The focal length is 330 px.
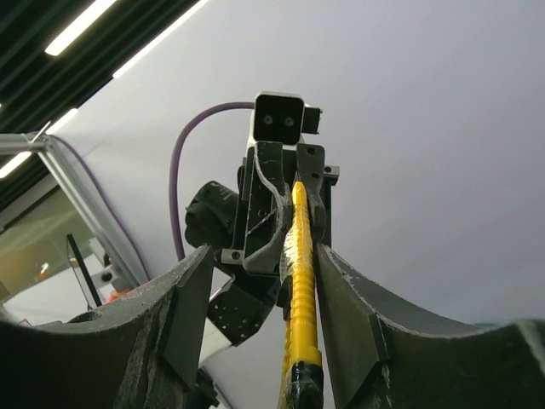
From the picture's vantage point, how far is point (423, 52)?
1.963 ft

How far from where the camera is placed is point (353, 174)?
2.204 ft

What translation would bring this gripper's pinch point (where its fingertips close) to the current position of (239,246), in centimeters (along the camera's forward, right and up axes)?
(10.9, -2.2, -1.0)

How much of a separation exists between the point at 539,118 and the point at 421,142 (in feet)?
0.656

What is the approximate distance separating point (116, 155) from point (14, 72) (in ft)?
6.338

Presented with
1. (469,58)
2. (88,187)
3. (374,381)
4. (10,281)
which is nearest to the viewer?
(374,381)

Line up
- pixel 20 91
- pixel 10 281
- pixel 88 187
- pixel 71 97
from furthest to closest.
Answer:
pixel 10 281, pixel 71 97, pixel 20 91, pixel 88 187

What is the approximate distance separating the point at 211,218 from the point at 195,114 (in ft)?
1.436

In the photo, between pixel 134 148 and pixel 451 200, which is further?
pixel 134 148

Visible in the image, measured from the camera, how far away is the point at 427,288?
2.269 feet

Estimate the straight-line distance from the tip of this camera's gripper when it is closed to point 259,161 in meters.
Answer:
0.112

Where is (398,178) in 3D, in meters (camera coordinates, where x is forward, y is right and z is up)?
(0.657, 0.250, 0.057)

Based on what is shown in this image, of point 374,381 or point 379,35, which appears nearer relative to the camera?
point 374,381

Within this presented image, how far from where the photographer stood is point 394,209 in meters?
0.671

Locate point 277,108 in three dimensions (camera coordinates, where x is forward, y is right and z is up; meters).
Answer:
(0.286, 0.004, 0.085)

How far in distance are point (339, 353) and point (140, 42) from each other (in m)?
2.521

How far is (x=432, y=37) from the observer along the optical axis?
59.0cm

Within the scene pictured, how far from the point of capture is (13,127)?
2.305 meters

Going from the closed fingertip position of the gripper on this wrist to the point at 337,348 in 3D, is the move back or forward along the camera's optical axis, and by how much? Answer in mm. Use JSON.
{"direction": "back", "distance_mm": 48}

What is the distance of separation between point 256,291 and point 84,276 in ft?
1.496

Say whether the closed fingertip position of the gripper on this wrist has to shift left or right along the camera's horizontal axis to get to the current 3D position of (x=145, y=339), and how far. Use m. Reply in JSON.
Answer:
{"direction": "left", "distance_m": 0.019}

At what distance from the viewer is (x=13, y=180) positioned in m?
2.900

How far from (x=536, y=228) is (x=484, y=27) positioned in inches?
14.98

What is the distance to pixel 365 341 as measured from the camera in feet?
0.250

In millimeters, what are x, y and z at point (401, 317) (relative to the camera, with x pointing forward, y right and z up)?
(80, 31, -27)

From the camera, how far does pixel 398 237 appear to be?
2.237ft

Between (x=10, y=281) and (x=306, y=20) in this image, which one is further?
(x=10, y=281)
